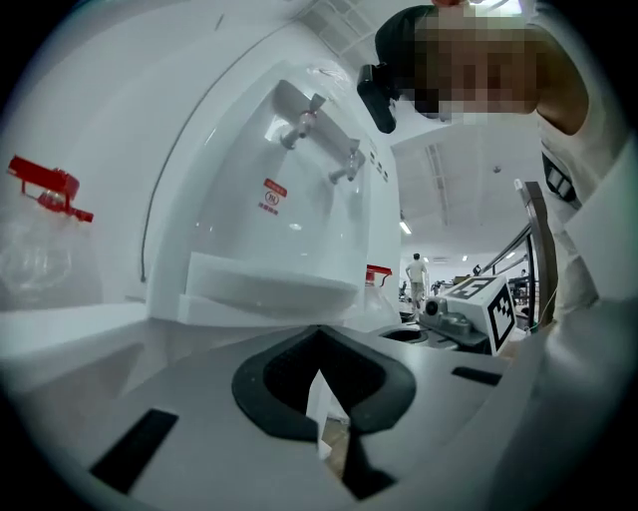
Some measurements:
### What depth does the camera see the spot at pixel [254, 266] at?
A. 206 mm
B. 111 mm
B

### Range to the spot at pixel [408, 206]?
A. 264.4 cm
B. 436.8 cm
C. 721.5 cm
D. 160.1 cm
B

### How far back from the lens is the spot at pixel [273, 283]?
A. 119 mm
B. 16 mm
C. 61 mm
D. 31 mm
A

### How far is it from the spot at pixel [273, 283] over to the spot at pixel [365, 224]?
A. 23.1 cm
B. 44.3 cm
A

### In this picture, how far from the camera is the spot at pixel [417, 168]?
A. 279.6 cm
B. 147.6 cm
A

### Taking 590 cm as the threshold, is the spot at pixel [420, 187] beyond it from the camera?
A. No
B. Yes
A

